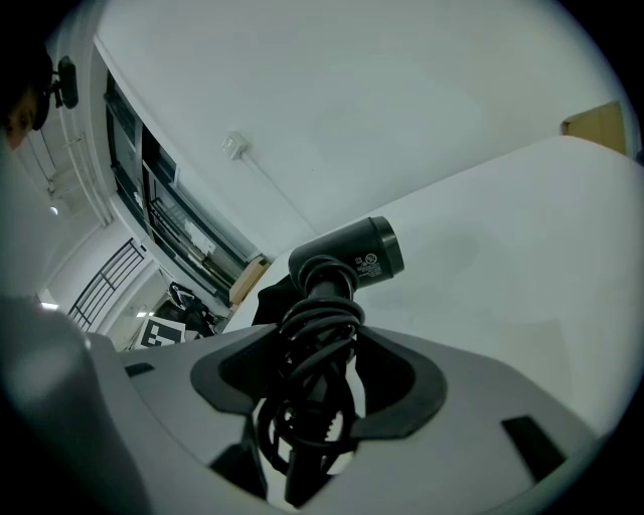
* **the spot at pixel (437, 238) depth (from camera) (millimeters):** 208
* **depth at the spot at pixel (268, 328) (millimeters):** 95
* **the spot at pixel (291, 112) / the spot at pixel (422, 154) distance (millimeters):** 419
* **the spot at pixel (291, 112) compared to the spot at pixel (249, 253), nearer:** spot at pixel (291, 112)
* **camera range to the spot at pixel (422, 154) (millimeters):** 345
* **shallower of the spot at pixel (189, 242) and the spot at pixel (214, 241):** spot at pixel (214, 241)
